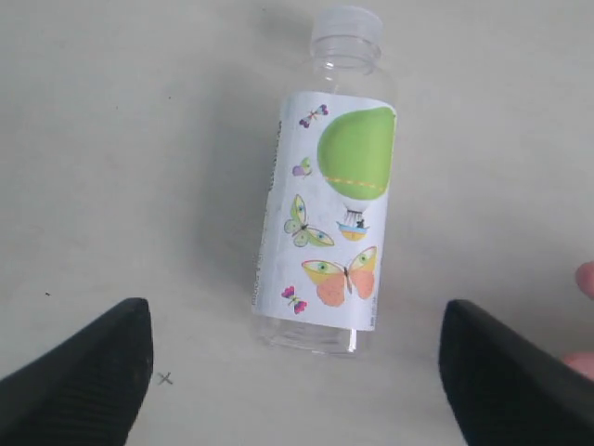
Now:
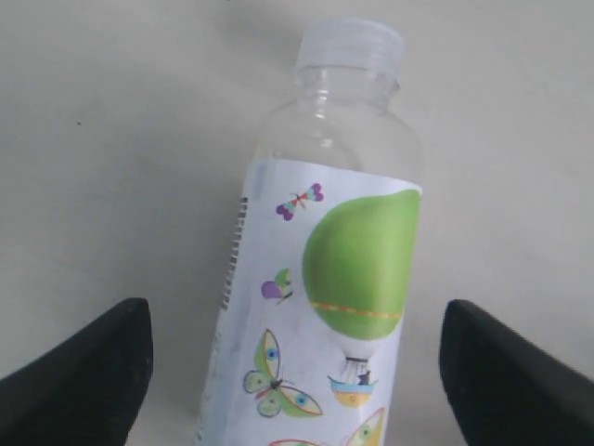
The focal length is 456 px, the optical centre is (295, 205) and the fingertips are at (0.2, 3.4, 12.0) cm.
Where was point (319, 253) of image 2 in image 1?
[327, 146]
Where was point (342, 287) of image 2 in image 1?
[343, 166]
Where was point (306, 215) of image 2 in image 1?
[318, 123]
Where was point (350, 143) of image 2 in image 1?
[346, 81]
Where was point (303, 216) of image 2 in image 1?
[315, 124]
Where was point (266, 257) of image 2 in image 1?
[294, 151]
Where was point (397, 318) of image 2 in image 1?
[382, 191]
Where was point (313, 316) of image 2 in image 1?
[325, 185]
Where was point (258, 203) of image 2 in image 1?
[288, 121]
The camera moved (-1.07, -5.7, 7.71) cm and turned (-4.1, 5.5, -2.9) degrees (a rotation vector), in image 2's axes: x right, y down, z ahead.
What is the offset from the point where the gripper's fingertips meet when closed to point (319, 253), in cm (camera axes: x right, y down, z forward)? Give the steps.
In image 1: (327, 146)
Lens distortion: small
Corrected for the turn = (327, 146) rotated by (4.1, -5.5, 2.9) degrees = (287, 113)
Disparity in y = 113 - 253 = -140 px
Pixels from centre = 113 - 205 = -92 px
Depth = (focal length * move down - pixels from centre * move ahead) / disparity = (456 * (-5.7) - (-92) * 7.71) / (-140) = (-2599.2 - (-709.32)) / (-140) = -1889.88 / (-140) = 13.5 cm
Right of the camera = (x - centre x) * depth / focal length = (319 - 295) * 13.5 / 456 = 0.7 cm
Down from the camera = (y - centre y) * depth / focal length = (253 - 205) * 13.5 / 456 = 1.4 cm
From the fingertips = (right, down, depth) - fingertips = (0.7, 1.4, 13.5) - (0.2, 3.4, 12.0) = (0.5, -2.0, 1.5) cm
Is that point where the fingertips would close? no
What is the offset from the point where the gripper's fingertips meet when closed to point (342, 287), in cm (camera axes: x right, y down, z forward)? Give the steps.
In image 1: (343, 166)
Lens distortion: small
Corrected for the turn = (343, 166) rotated by (4.1, -5.5, 2.9) degrees = (302, 135)
Disparity in y = 135 - 287 = -152 px
Pixels from centre = 135 - 205 = -70 px
Depth = (focal length * move down - pixels from centre * move ahead) / disparity = (456 * (-5.7) - (-70) * 7.71) / (-152) = (-2599.2 - (-539.7)) / (-152) = -2059.5 / (-152) = 13.5 cm
Right of the camera = (x - centre x) * depth / focal length = (342 - 295) * 13.5 / 456 = 1.4 cm
Down from the camera = (y - centre y) * depth / focal length = (287 - 205) * 13.5 / 456 = 2.4 cm
From the fingertips = (right, down, depth) - fingertips = (1.4, 2.4, 13.5) - (0.2, 3.4, 12.0) = (1.2, -1.0, 1.5) cm
Is that point where the fingertips would close? no
